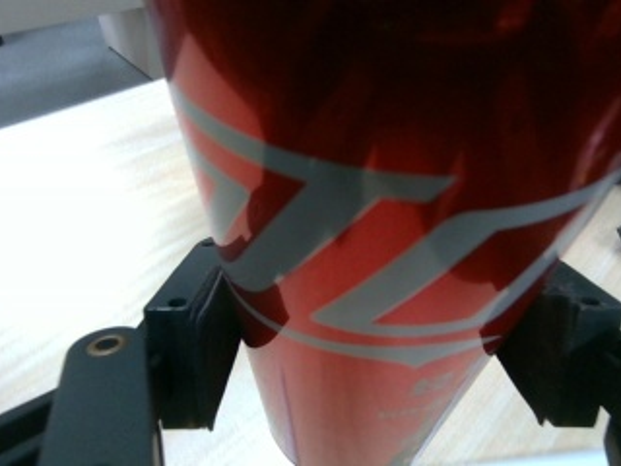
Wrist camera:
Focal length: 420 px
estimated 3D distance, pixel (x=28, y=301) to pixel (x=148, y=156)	16 cm
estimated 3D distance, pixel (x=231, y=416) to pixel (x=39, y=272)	17 cm
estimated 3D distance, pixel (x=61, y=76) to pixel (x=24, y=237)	181 cm
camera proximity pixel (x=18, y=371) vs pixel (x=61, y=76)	pixel (x=18, y=371)
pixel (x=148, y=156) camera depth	38 cm
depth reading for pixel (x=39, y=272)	29 cm
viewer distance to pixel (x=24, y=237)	31 cm
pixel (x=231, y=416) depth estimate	23 cm
